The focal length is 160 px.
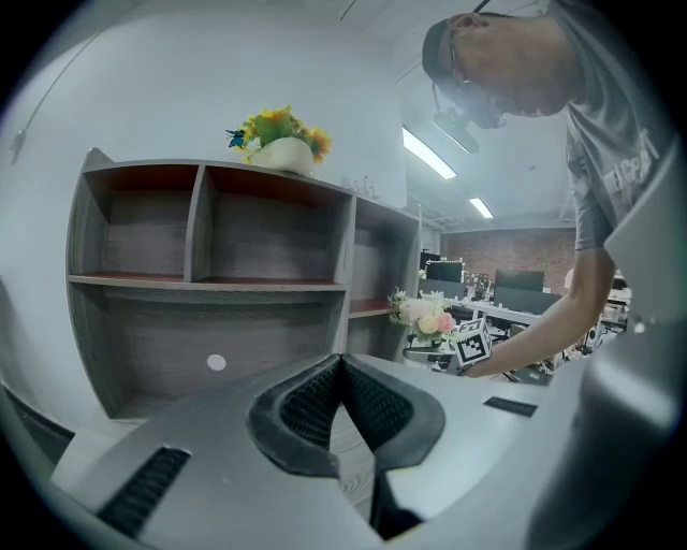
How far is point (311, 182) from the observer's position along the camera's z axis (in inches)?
11.26

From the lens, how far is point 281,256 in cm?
38.4

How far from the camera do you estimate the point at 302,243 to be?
1.330ft

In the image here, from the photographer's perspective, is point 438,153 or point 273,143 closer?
point 273,143

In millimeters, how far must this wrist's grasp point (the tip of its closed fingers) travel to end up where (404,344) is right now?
457

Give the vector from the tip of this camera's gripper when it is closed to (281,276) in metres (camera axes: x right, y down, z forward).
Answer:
(-0.159, -0.049, 0.280)

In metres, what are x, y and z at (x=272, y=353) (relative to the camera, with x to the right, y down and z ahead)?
(-0.185, 0.209, 0.383)

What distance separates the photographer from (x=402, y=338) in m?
0.494

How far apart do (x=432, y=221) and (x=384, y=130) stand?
4.506 metres

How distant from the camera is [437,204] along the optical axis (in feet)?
11.122

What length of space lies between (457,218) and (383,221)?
15.979ft

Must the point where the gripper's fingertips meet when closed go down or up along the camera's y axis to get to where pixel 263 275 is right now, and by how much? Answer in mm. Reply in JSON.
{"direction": "up", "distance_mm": 52}

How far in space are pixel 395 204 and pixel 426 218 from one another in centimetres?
434.5

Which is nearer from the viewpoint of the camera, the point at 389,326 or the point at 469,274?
the point at 389,326

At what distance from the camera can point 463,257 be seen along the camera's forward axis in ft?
14.186

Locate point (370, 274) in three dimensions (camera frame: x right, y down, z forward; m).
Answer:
(0.094, -0.001, 0.531)

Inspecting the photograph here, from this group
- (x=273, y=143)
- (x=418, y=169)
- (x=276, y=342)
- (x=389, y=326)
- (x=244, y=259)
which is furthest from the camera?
(x=418, y=169)

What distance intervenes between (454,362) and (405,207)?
18.41 inches

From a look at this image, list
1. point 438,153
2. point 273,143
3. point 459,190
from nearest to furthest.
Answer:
1. point 273,143
2. point 438,153
3. point 459,190

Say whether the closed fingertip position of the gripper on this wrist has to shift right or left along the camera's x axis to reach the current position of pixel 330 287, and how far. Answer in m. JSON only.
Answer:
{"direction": "left", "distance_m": 0.033}

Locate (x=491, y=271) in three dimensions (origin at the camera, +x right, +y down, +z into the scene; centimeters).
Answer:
(426.1, -10.3, 370.4)

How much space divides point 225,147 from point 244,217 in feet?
0.644

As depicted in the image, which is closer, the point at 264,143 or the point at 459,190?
the point at 264,143

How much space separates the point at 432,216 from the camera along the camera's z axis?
12.971ft

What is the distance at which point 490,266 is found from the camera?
373.4 cm

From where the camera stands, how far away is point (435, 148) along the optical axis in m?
1.732

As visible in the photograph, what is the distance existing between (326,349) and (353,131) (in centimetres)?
70.9
